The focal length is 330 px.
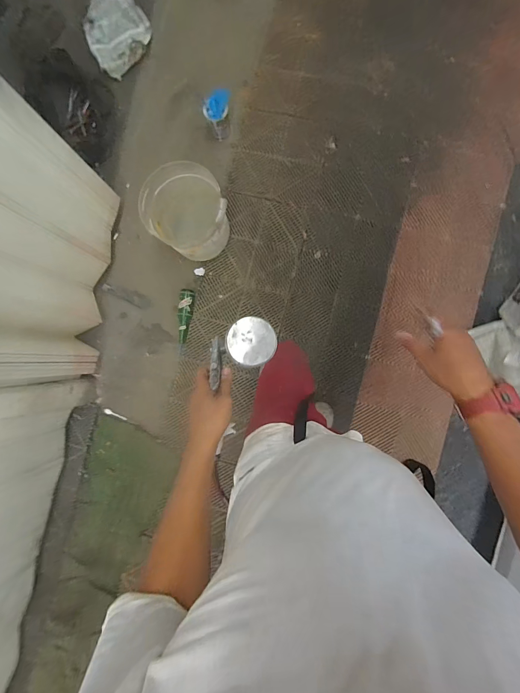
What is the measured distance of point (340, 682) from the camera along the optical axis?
7.46 inches

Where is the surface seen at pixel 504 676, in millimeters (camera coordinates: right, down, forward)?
(143, 193, 194)

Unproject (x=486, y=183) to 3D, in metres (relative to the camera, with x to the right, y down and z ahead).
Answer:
(1.021, -0.737, 1.506)

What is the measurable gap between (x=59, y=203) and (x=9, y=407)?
28.31 inches

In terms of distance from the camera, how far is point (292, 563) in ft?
0.87

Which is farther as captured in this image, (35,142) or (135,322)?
(135,322)

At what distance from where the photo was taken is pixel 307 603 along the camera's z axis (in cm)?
23.3

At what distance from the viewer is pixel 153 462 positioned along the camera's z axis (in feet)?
4.97

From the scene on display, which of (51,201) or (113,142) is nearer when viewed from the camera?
(51,201)

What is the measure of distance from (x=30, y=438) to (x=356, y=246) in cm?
153.6

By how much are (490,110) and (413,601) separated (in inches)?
81.78

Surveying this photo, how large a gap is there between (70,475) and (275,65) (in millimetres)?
2108

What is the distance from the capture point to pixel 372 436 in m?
1.49

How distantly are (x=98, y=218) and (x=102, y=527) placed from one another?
1377 millimetres

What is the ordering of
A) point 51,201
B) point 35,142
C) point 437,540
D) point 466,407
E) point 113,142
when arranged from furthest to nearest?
point 113,142 → point 51,201 → point 35,142 → point 466,407 → point 437,540

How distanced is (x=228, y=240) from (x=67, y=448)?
118.7cm

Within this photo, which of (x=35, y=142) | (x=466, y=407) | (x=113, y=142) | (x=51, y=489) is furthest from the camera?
(x=113, y=142)

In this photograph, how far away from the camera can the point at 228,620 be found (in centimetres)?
23.1

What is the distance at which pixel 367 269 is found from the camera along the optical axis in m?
1.50

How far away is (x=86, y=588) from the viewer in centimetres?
151.5

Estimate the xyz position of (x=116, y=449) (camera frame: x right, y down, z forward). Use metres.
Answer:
(-0.660, 0.475, 1.532)

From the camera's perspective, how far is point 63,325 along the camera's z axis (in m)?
1.34

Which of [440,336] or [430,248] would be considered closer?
[440,336]
